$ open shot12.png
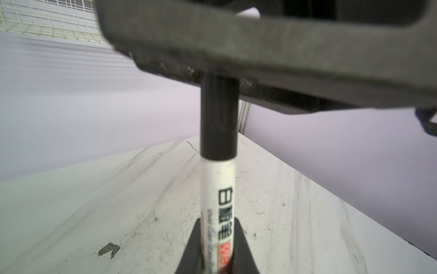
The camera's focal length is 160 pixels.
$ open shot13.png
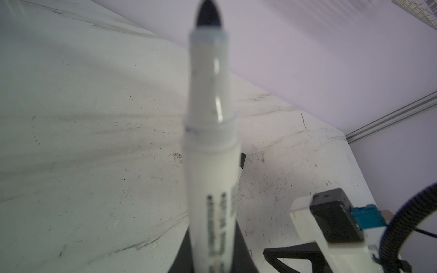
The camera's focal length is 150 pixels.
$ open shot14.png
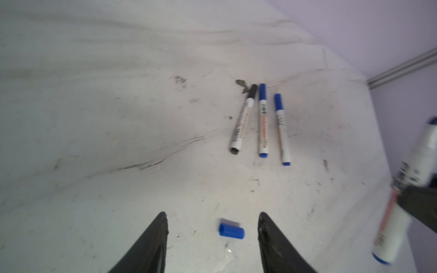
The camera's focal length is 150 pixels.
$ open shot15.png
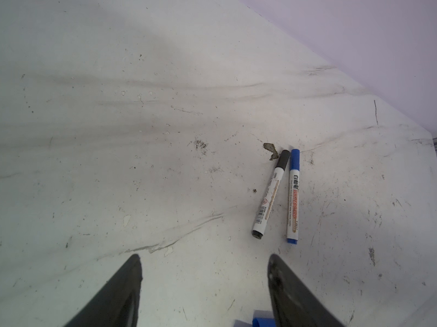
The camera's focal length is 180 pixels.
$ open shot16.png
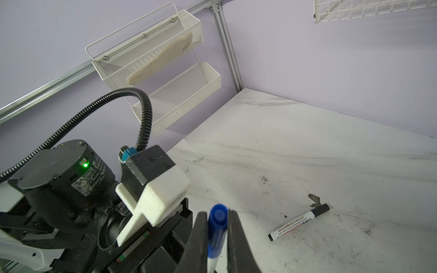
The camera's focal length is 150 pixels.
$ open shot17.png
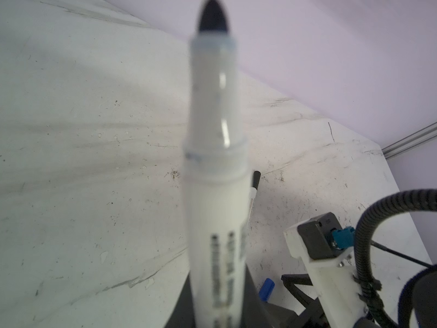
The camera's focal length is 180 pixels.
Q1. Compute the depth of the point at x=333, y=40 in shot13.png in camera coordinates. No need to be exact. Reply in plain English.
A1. Depth: 41 cm.

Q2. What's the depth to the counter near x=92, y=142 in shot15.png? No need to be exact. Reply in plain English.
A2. Its depth is about 19 cm.

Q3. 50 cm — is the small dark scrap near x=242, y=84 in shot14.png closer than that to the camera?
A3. Yes

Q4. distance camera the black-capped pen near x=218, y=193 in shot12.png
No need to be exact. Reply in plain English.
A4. About 6 cm from the camera.

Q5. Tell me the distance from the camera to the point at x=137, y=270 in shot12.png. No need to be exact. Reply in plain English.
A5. The point at x=137, y=270 in shot12.png sits about 27 cm away.

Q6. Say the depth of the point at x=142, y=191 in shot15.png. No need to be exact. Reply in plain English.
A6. About 20 cm.

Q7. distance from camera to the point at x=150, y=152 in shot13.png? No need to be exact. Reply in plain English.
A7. About 26 cm.

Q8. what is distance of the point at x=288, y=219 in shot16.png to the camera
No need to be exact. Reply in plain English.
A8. About 34 cm.

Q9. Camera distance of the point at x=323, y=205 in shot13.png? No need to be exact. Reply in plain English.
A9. Looks like 13 cm.

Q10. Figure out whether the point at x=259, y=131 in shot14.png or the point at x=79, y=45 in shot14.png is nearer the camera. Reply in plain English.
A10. The point at x=79, y=45 in shot14.png sits closer.

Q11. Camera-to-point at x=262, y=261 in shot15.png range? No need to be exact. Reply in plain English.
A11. 25 cm, roughly.

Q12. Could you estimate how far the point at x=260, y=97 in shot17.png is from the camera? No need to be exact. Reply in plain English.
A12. 45 cm, roughly.

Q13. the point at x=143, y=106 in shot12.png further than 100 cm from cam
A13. No

